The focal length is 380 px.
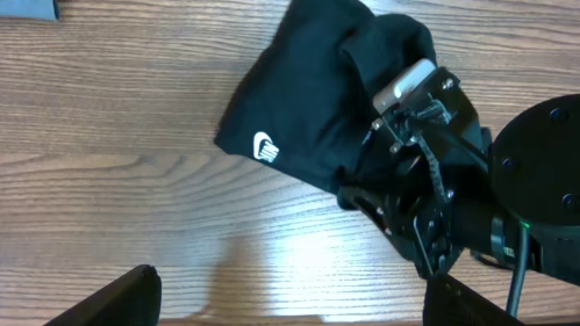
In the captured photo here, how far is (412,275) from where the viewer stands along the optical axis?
0.42 meters

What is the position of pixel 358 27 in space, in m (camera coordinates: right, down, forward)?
(0.060, -0.118, 0.323)

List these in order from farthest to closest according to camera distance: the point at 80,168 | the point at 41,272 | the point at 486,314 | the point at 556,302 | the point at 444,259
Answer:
the point at 556,302, the point at 41,272, the point at 80,168, the point at 444,259, the point at 486,314

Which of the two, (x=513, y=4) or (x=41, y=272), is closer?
(x=513, y=4)

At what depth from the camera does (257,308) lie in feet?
1.39

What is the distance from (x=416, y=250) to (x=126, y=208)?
28.4 cm

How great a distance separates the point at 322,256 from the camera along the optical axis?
411mm

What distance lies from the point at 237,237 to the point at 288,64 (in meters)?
0.19

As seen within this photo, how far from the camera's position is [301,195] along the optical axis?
391mm

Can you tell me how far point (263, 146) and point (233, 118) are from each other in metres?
0.04

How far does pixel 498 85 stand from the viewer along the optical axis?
1.226 feet

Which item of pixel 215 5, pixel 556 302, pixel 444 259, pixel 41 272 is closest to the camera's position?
pixel 444 259

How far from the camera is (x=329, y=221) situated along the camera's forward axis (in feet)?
1.31

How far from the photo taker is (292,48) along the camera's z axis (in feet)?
1.04

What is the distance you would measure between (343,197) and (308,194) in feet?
0.14

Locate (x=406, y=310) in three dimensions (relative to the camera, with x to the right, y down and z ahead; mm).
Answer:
(134, 169, 434)

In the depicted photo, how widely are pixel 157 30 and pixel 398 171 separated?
0.25 metres

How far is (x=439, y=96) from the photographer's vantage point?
228mm

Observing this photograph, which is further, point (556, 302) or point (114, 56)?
point (556, 302)

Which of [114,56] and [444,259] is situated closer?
[444,259]

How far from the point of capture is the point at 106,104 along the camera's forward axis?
35.7 centimetres

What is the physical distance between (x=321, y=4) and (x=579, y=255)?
258 millimetres

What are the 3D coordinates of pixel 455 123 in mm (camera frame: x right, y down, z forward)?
(103, -25, 233)
